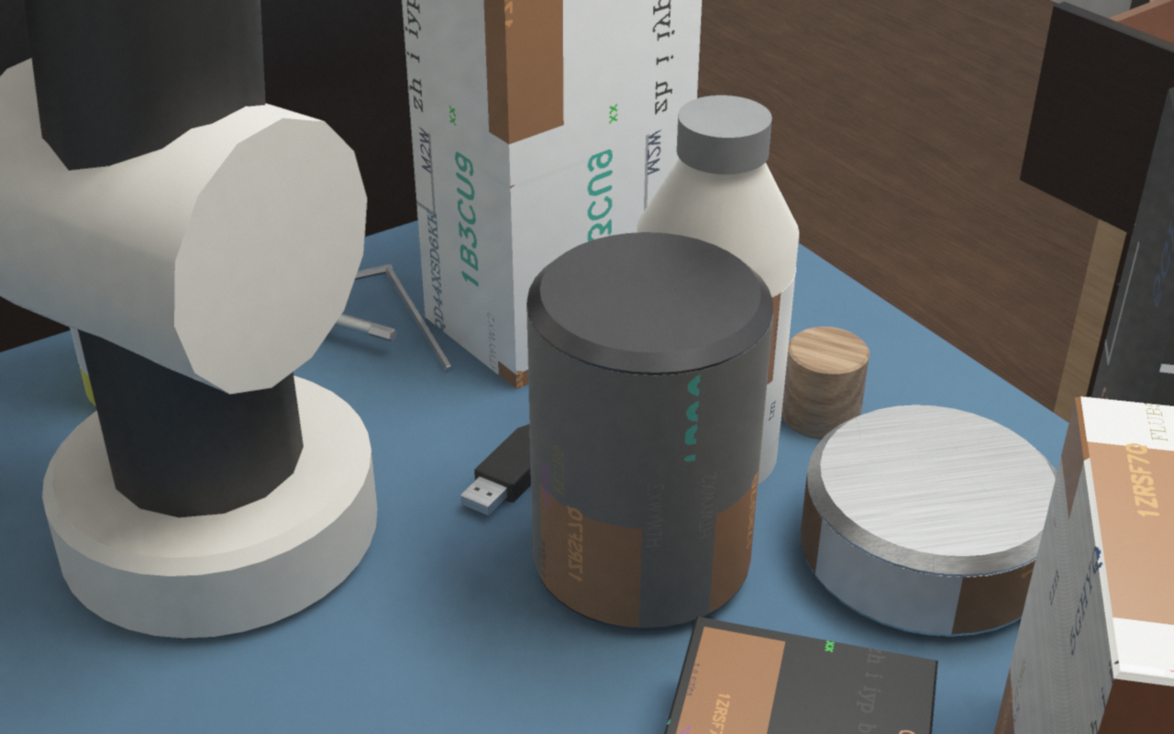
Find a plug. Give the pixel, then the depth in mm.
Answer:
(501,474), 534 mm

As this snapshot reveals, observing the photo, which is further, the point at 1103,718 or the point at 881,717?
the point at 881,717

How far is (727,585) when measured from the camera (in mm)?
484

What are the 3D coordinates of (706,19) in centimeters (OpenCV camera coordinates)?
(24.2, -70.1, 302.2)

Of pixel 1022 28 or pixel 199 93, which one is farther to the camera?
pixel 1022 28

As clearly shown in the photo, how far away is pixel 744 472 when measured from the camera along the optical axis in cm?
46.0

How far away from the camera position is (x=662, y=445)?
1.429 feet

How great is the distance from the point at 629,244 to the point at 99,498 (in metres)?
0.190

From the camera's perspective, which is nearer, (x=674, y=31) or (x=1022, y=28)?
(x=674, y=31)

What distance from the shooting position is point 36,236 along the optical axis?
1.373 ft

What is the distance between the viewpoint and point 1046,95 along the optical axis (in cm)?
113.0

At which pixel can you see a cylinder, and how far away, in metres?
(824, 380), 0.548 metres

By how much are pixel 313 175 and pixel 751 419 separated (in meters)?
0.148

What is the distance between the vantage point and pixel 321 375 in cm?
59.8

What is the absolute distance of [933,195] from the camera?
244.0cm

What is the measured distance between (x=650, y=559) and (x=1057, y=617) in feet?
0.681

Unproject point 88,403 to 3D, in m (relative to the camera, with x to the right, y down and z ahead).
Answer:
(-0.194, 0.014, 0.583)

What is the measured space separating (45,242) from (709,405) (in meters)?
0.192

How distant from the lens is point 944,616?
0.473 metres
